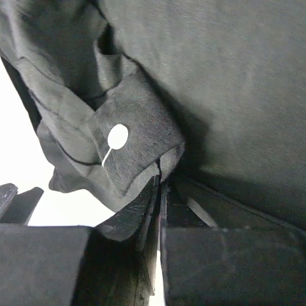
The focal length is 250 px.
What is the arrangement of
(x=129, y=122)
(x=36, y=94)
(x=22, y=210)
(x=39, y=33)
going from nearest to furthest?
(x=129, y=122), (x=39, y=33), (x=36, y=94), (x=22, y=210)

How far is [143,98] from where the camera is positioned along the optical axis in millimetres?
132

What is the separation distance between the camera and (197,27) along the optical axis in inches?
3.73

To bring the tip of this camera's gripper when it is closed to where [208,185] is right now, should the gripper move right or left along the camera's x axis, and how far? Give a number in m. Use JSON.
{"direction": "right", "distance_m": 0.023}

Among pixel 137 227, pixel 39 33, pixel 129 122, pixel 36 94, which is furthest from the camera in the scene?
pixel 36 94

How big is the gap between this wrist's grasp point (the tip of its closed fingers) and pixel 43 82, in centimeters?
10.5

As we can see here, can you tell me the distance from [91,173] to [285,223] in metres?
0.180

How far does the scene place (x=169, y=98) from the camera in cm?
12.7

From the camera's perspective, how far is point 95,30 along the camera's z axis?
154mm

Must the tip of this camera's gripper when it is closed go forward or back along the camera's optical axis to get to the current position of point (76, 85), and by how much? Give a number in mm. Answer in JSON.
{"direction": "forward", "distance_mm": 23}

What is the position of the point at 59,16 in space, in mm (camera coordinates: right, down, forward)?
(-56, -82, 153)

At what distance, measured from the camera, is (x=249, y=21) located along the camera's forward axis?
77mm

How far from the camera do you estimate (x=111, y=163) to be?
0.143 metres

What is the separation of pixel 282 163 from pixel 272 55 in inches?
1.46

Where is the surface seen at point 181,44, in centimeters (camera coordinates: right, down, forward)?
(1.2, -4.6, 10.6)

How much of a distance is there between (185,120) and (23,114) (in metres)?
0.533

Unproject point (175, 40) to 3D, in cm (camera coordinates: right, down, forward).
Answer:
(1.0, -4.9, 10.7)

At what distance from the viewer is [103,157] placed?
148 mm

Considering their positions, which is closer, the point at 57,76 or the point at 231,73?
the point at 231,73

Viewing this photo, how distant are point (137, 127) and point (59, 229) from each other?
3.91 inches

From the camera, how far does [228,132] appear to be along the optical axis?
10.2cm

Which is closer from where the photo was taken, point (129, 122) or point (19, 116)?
point (129, 122)

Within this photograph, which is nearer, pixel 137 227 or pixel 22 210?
pixel 137 227

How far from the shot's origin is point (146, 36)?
0.403 feet

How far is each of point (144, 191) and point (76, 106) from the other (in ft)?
0.298

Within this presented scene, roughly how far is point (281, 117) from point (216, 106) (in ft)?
0.095

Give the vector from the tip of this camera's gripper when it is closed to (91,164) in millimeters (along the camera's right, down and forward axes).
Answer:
(-58, -8, 71)
